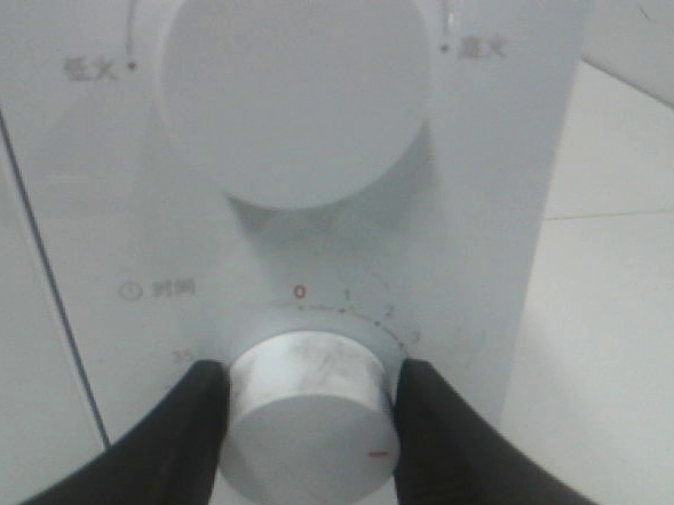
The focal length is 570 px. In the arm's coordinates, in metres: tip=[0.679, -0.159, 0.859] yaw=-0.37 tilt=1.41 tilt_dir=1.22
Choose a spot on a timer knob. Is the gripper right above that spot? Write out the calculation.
Timer knob: pixel (304, 440)
Where the gripper would land: (309, 402)
Error right in the image ≈ -0.001 m
Error up in the image ≈ -0.014 m
Image right, in the arm's axes = (cos(yaw), sin(yaw)) = (cos(-0.37), sin(-0.37)) = (0.932, -0.362)
Image up, in the arm's axes = (-sin(yaw), cos(yaw)) = (0.362, 0.932)
Move = error right × image right + error up × image up = -0.001 × (0.932, -0.362) + (-0.014) × (0.362, 0.932) = (-0.006, -0.013) m
New position = tip + move = (0.679, -0.159) + (-0.006, -0.013) = (0.673, -0.172) m
Length of the move = √((-0.006)² + (-0.013)²) = 0.014 m
Lined up (within 0.02 m)? 0.014 < 0.02, so yes
